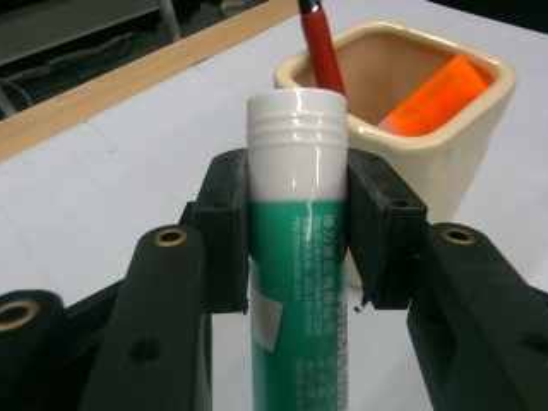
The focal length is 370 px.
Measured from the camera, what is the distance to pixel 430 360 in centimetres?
7.2

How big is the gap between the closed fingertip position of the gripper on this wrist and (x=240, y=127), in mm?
215

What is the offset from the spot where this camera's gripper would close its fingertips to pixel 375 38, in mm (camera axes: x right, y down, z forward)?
(46, -80, 79)

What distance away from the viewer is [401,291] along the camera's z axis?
8.3cm

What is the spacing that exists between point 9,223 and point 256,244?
0.773ft

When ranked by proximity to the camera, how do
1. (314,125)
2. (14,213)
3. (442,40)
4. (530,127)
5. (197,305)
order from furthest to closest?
(530,127), (14,213), (442,40), (314,125), (197,305)

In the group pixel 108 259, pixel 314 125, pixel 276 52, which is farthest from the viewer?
pixel 276 52

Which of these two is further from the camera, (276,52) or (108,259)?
(276,52)

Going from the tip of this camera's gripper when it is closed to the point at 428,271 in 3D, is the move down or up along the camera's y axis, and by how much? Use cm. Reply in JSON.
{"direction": "down", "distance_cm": 1.8}

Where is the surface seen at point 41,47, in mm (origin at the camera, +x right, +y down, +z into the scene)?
(-871, -595, 1390)

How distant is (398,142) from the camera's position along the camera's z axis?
12.6cm

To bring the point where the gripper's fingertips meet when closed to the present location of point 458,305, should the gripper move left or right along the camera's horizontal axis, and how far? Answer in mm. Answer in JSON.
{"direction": "right", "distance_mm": 25}

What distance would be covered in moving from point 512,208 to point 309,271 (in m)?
0.209

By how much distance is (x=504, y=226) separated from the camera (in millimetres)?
232

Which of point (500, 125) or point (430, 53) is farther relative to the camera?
point (500, 125)

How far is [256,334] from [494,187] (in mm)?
224

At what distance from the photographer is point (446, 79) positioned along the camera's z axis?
16.2 cm

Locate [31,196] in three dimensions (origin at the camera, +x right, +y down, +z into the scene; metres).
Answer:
(-0.177, -0.007, 0.271)

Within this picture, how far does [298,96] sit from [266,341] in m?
0.064

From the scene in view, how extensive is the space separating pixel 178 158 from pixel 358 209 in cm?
22.1

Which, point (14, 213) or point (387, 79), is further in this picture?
point (14, 213)

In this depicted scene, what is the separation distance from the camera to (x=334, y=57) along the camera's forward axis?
0.156 meters

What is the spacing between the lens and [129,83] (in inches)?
15.64

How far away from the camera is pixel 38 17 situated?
1341 mm

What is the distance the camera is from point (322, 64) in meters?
0.155

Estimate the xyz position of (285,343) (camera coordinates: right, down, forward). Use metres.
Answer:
(0.003, 0.035, 0.095)

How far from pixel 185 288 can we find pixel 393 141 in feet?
0.301
